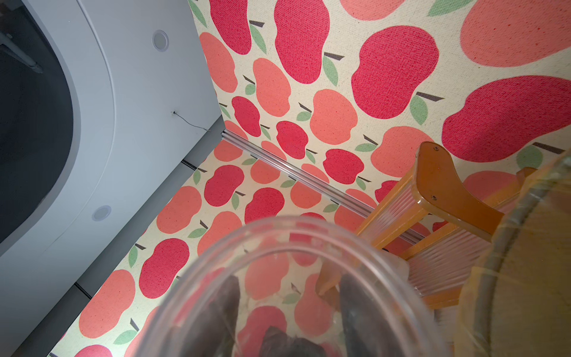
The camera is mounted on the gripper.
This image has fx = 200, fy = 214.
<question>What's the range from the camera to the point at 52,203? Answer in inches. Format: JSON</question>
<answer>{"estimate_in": 57.7}</answer>
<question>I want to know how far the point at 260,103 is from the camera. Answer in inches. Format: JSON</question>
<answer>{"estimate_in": 27.4}</answer>
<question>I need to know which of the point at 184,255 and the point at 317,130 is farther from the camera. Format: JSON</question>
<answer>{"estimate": "point at 184,255"}</answer>
